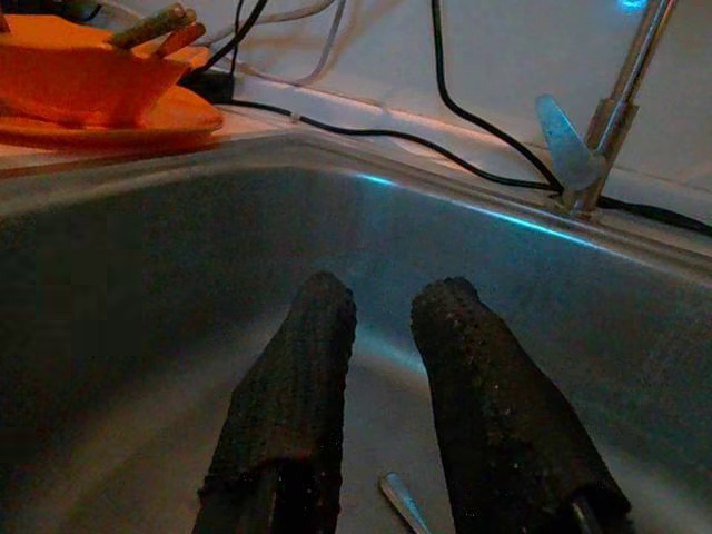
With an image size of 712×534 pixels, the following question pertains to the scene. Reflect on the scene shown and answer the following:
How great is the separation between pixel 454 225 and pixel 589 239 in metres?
0.099

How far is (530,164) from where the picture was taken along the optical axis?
15.54 inches

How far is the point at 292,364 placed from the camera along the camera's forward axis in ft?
0.228

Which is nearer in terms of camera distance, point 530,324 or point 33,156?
point 33,156

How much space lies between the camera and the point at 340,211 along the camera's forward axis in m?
0.381

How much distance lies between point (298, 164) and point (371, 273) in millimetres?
113

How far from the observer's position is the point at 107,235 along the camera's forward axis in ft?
0.854

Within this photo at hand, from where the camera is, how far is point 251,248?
36.1cm

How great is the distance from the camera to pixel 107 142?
302mm

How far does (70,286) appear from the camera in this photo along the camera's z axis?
246 mm

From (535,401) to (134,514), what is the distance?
287 mm

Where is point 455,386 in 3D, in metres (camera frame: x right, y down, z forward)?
(0.017, 0.021, 0.074)

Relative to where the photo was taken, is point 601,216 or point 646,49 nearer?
point 646,49

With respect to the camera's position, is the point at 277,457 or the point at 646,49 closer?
the point at 277,457

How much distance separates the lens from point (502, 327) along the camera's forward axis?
3.17 inches

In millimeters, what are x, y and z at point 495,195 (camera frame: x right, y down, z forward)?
(116, -55, 362)

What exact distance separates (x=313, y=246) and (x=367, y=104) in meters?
0.179

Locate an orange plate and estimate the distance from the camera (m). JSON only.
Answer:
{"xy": [122, 119], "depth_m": 0.342}
